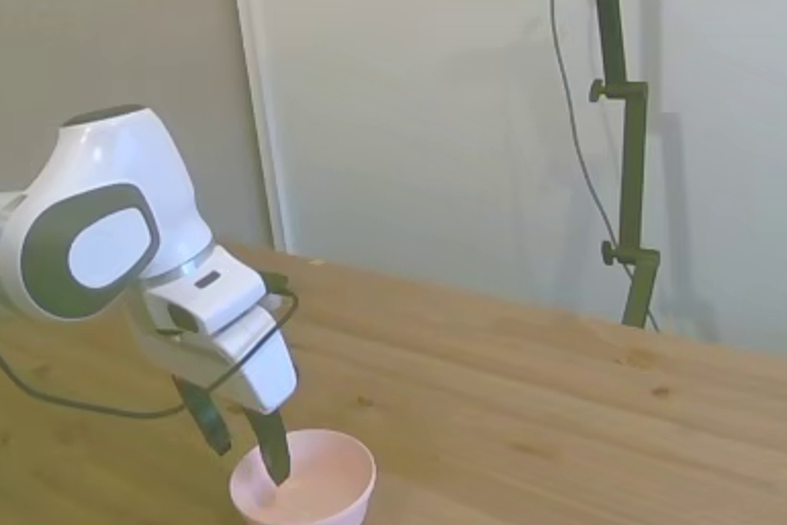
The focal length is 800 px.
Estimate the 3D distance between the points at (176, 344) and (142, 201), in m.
0.17
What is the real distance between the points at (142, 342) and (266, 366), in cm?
18.4
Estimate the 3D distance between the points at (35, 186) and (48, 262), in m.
0.07
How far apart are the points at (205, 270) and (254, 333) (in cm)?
6.6
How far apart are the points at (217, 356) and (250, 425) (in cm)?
7.4
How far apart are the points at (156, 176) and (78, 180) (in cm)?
6.2
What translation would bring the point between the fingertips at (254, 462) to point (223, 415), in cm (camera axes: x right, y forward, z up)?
-3.1, 2.6, 3.4
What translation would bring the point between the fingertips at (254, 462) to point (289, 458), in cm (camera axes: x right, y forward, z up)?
3.3, -3.8, 1.9
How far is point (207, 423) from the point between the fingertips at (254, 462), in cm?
5.6
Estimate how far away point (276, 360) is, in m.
0.62
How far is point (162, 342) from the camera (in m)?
0.71
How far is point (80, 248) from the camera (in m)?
0.55
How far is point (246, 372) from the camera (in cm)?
60.5
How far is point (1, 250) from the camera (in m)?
0.55
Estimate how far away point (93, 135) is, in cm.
59.5
